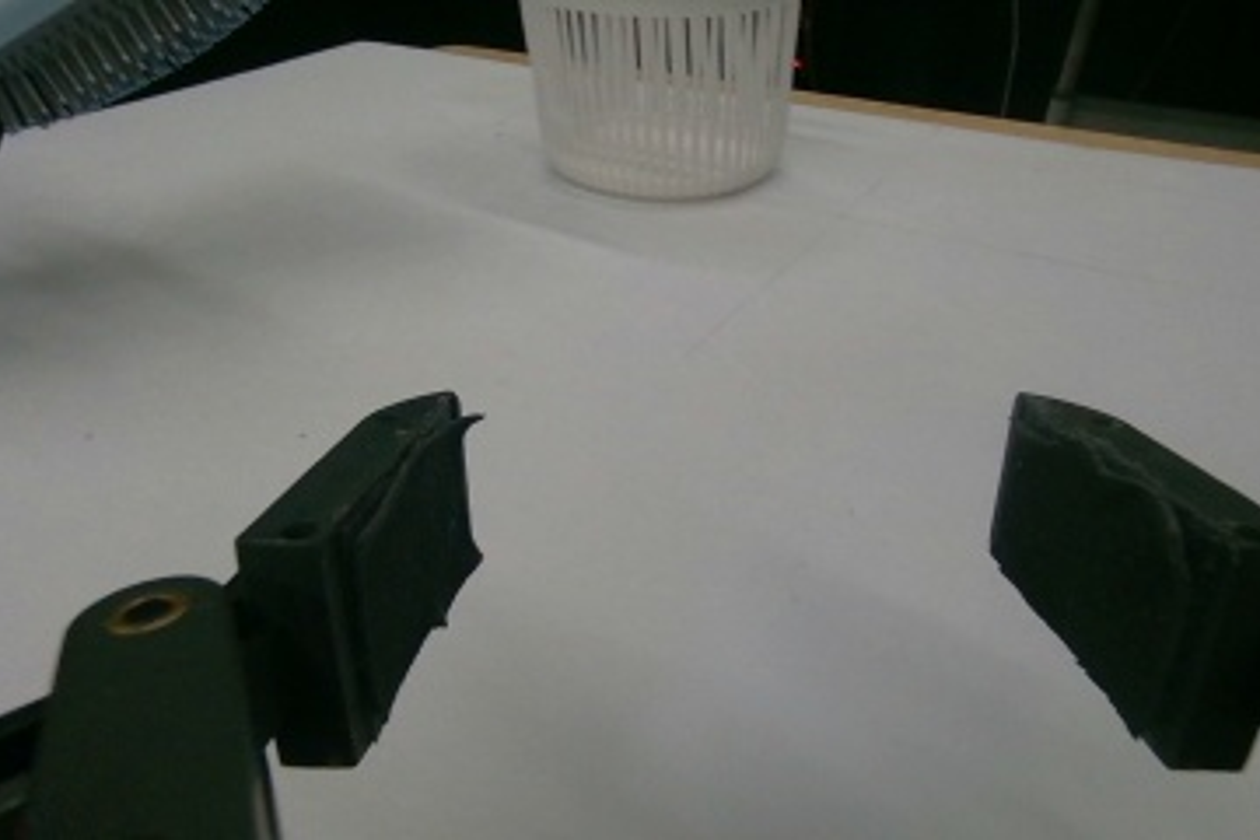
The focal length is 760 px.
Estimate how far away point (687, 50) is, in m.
0.314
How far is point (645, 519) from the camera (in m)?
0.197
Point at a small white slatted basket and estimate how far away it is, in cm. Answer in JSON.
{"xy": [659, 71], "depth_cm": 32.1}
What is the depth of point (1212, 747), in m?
0.072
